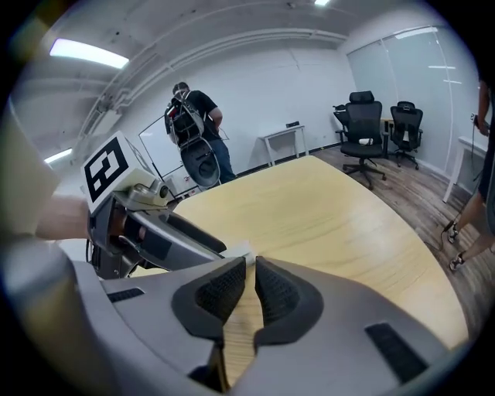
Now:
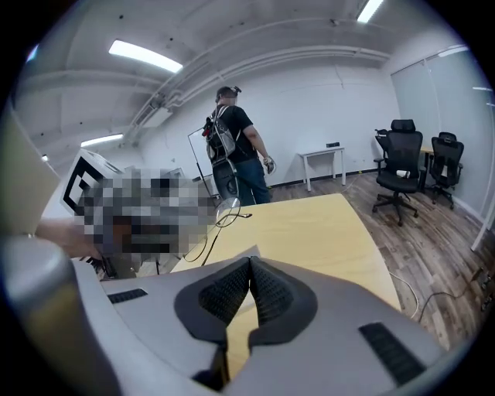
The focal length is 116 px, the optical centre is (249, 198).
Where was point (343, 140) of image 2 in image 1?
[302, 119]
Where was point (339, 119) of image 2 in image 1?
[296, 99]
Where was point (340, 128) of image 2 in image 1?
[298, 107]
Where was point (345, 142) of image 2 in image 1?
[304, 121]
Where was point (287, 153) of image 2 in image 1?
[248, 138]
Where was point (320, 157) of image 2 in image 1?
[281, 138]
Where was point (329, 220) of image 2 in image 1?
[304, 181]
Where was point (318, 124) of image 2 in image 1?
[275, 105]
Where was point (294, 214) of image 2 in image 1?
[259, 185]
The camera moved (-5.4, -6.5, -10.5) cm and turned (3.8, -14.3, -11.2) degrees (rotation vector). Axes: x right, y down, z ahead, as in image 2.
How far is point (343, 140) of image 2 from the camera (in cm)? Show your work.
In image 1: (302, 119)
Lens distortion: too large to triangulate
Estimated depth ≈ 227.4 cm
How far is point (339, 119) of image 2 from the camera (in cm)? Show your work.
In image 1: (296, 99)
Lens distortion: too large to triangulate
Estimated depth ≈ 209.1 cm
